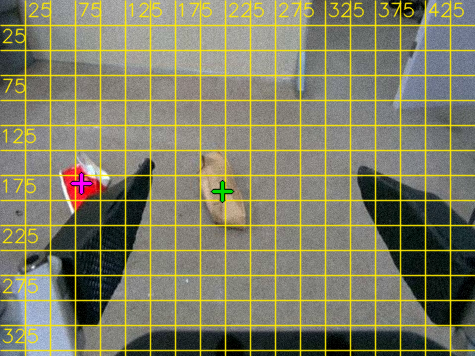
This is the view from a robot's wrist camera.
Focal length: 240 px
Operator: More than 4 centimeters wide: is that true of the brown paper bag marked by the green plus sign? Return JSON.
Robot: {"value": true}
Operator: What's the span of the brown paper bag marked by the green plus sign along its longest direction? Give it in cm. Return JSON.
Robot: {"value_cm": 18.5}
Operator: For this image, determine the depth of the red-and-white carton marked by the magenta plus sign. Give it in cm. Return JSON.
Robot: {"value_cm": 58.9}
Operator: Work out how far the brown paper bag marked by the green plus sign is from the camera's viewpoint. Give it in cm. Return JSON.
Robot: {"value_cm": 55.4}
